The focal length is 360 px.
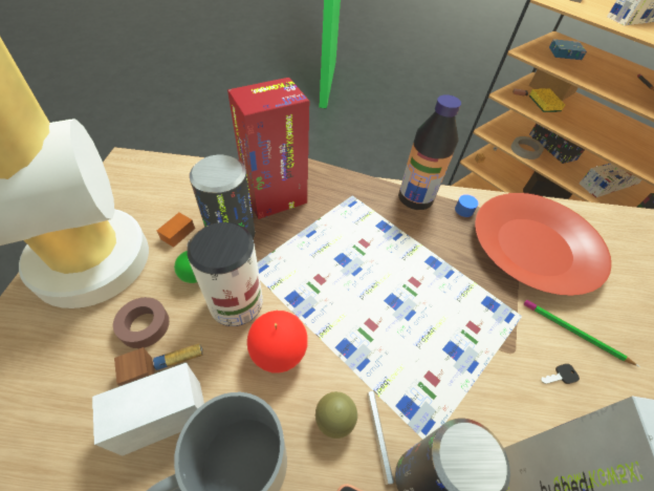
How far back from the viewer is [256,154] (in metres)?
0.46

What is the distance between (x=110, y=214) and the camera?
0.40m

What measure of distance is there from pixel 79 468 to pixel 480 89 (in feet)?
8.50

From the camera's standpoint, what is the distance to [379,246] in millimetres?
529

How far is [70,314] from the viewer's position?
437 mm

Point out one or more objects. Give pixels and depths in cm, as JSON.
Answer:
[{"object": "block", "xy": [146, 410], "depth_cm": 32.1}, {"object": "bottle", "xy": [431, 155], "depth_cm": 49.7}, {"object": "can", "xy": [222, 191], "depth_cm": 41.4}]

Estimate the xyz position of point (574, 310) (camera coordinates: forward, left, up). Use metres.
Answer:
(0.482, -0.327, -0.085)

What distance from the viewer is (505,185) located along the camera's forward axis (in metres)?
1.50

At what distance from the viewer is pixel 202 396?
15.32 inches

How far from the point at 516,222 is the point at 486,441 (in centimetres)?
40.1

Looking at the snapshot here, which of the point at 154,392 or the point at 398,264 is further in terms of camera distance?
the point at 398,264

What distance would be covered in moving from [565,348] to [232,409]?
39.6 cm

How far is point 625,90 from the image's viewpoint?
109.5cm

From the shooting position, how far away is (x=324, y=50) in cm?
181.7

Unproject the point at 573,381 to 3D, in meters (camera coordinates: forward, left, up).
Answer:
(0.420, -0.283, -0.155)

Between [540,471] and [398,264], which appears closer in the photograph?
[540,471]

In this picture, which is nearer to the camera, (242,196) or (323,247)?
(242,196)

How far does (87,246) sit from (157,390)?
19.8 cm
